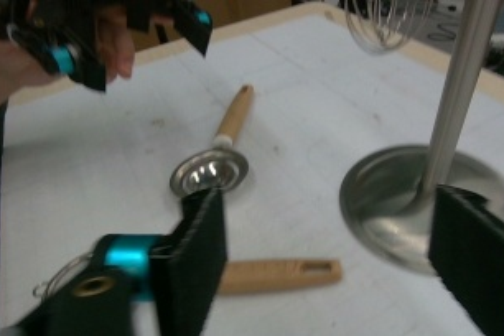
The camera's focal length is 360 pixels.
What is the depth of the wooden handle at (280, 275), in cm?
24.8
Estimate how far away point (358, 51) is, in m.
0.52
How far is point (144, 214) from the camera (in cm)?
31.9
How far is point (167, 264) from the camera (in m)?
0.07
